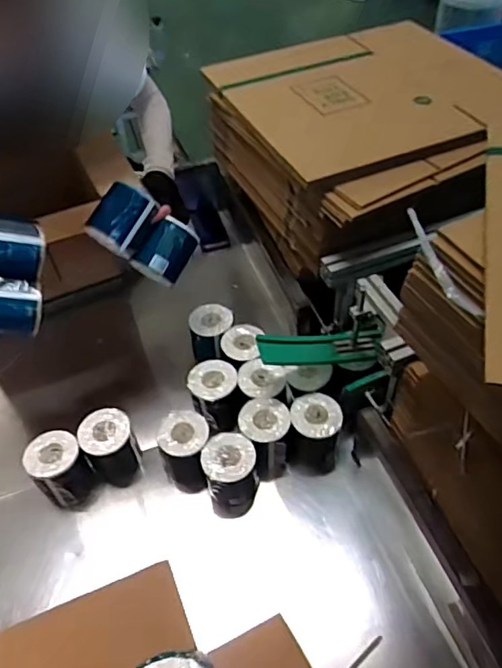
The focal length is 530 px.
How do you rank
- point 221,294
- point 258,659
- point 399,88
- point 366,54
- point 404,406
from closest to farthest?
point 258,659, point 404,406, point 399,88, point 366,54, point 221,294

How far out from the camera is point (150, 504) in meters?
1.05

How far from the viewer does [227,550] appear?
3.344 ft

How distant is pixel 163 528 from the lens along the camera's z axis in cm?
103.4

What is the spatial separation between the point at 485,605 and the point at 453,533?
10.5 cm

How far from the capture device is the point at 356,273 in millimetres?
947

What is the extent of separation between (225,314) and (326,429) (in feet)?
1.08

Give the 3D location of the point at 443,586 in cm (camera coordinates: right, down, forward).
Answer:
(30.2, 39.6, 83.5)

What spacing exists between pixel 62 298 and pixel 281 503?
0.70 metres

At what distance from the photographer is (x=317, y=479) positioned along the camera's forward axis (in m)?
1.17

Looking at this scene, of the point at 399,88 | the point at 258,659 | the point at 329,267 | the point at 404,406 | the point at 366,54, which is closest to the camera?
the point at 258,659

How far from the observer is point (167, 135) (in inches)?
40.95

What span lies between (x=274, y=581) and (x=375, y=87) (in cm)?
97.0

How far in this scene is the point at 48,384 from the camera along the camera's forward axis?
1188mm

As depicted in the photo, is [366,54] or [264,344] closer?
[264,344]

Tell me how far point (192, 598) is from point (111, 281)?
0.71 meters

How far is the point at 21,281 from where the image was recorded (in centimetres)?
85.1

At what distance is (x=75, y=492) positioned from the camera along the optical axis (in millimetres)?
959

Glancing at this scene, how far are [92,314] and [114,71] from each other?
0.49 metres

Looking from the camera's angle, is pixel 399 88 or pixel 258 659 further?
pixel 399 88

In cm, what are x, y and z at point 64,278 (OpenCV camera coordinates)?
(-43.9, -13.1, 125.2)

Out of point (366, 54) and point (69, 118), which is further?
point (366, 54)

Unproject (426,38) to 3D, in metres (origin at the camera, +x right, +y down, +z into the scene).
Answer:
(0.392, -0.659, 1.187)
